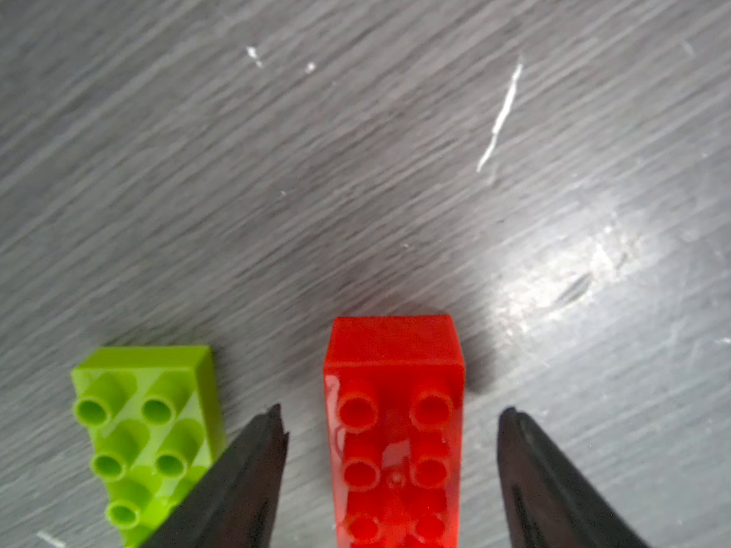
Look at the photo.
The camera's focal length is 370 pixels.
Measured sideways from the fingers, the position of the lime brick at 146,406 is 2.3 inches left.
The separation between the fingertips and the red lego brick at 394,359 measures 1.1 inches.
